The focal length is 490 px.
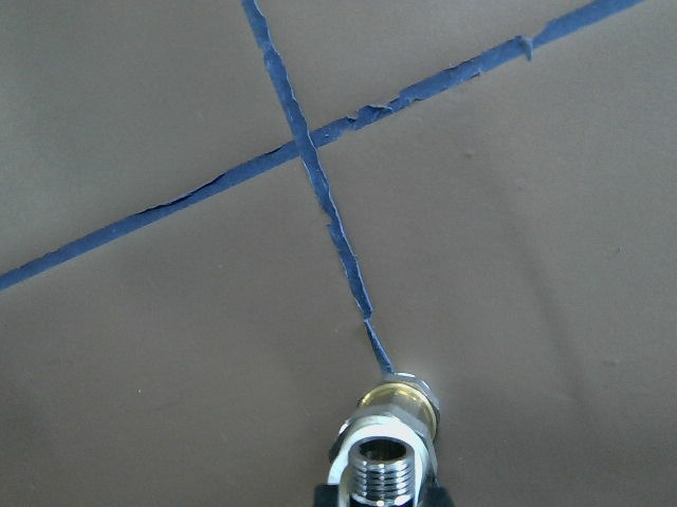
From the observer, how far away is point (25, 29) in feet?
1.055

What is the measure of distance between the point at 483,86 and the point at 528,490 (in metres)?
0.213

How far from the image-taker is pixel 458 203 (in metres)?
0.259

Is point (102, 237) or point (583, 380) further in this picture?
point (102, 237)

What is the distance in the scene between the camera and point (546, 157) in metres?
0.249

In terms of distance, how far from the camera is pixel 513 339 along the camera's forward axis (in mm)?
255

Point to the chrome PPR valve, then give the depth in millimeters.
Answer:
(383, 471), 177 millimeters

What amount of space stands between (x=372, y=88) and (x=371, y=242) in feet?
0.278

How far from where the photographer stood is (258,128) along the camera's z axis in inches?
11.19

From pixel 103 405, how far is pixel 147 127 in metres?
0.180

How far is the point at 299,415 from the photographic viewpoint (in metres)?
0.284

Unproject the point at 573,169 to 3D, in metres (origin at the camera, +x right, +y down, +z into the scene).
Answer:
(0.118, -0.041, 0.246)

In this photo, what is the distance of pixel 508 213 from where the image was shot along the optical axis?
0.254 m

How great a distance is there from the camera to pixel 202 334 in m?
0.297

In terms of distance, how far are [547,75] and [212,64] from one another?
0.187 metres

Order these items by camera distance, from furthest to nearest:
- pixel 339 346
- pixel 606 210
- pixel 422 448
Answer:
1. pixel 339 346
2. pixel 606 210
3. pixel 422 448

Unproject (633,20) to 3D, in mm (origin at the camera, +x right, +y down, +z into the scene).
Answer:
(143, -113, 237)

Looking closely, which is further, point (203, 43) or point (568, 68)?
point (203, 43)
